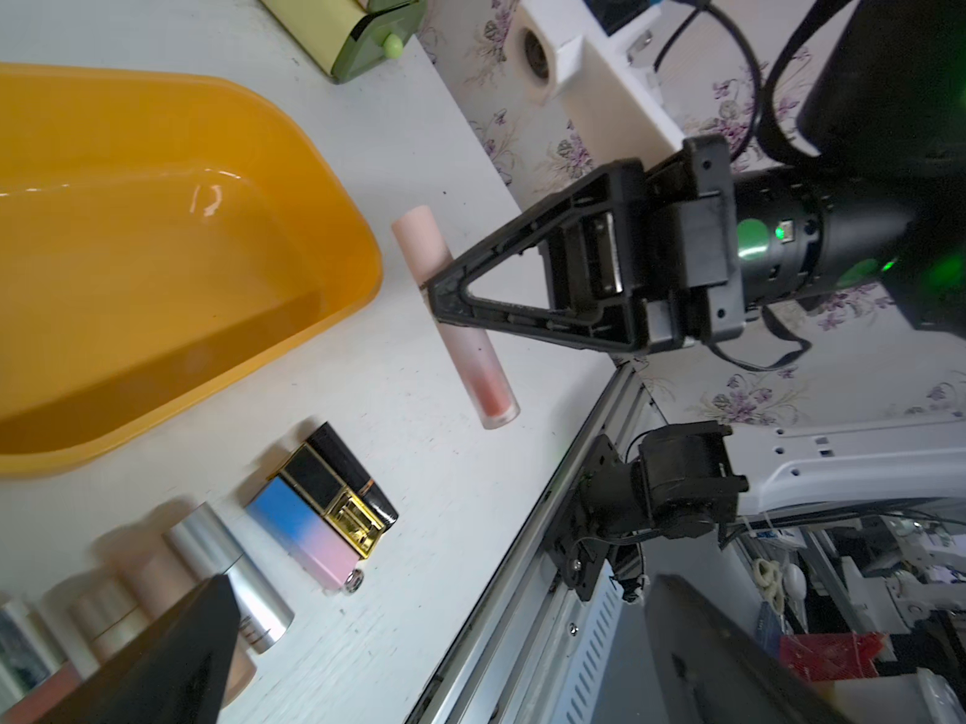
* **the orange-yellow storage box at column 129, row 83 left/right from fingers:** left by 0.17 meters
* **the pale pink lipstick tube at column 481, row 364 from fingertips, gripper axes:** right by 0.01 meters, then up by 0.01 meters, then forward by 0.09 meters
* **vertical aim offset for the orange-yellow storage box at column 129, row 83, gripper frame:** up by 0.11 meters
